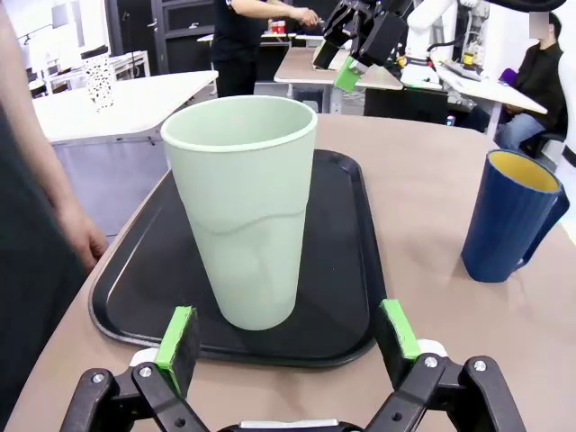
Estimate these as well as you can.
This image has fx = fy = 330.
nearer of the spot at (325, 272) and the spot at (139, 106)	The spot at (325, 272).
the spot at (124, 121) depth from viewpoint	683 mm.
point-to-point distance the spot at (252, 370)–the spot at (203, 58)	4658 mm.
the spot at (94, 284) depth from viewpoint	268 mm.
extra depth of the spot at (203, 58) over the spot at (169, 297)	3778 mm.
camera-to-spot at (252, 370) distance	224 mm.
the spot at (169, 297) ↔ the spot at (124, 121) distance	580 mm.
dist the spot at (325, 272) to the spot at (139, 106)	737 mm.
